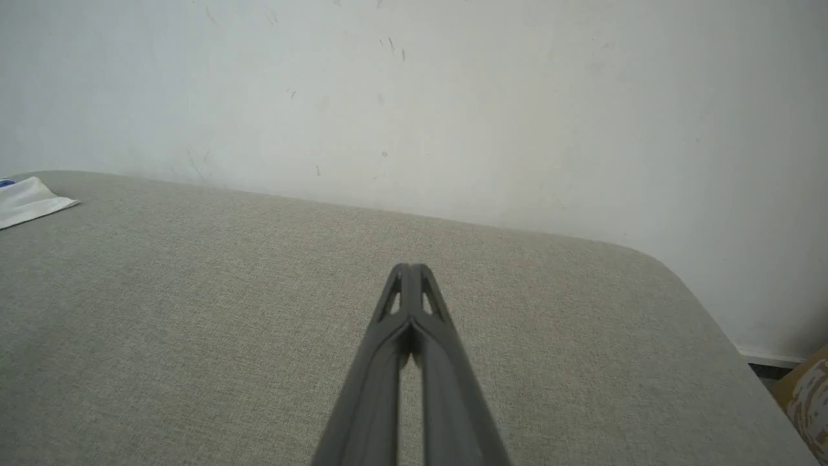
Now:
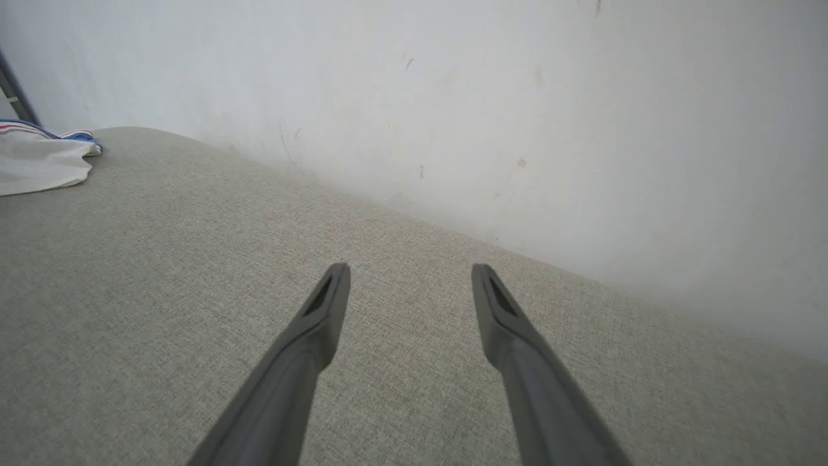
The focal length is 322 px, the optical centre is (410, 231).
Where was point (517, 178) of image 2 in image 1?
[383, 163]
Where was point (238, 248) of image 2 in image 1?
[205, 231]
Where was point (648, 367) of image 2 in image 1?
[453, 241]
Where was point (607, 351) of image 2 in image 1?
[434, 238]
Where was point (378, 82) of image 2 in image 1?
[274, 110]
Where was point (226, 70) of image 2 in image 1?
[132, 111]
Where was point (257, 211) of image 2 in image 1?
[205, 211]
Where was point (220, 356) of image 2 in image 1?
[224, 276]
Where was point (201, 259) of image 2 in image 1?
[182, 240]
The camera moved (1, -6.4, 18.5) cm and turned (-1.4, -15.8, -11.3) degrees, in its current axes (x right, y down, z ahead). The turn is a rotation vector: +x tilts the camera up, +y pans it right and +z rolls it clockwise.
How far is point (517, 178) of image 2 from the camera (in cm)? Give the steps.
In image 1: (383, 163)
Lens distortion: small
Without the rotation = (383, 163) rotated by (1.4, 15.8, 11.3) degrees = (487, 158)
Shift in x = 487 − 517 = -30 px
Pixels from centre = 487 − 410 = 77 px
Depth = (focal length × move right − pixels from centre × move ahead) ÷ shift = (322 × 1 − 77 × 18.5) ÷ (-30) = (322 − 1424.5) ÷ (-30) = -1102.5 ÷ (-30) = 36.8 cm
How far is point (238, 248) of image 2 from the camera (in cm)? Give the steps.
In image 1: (205, 231)
Lens distortion: small
Without the rotation = (205, 231) rotated by (1.4, 15.8, 11.3) degrees = (317, 196)
Shift in x = 317 − 238 = 79 px
Pixels from centre = 317 − 410 = -93 px
Depth = (focal length × move right − pixels from centre × move ahead) ÷ shift = (322 × 1 − (-93) × 18.5) ÷ 79 = (322 − (-1720.5)) ÷ 79 = 2042.5 ÷ 79 = 25.9 cm
